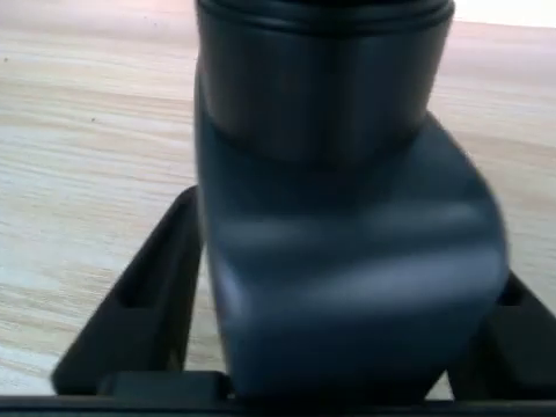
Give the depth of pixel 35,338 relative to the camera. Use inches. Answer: 5.8
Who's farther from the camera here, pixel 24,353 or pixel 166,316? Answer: pixel 24,353
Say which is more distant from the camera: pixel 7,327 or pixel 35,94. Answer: pixel 35,94
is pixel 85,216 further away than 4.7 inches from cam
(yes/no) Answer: yes
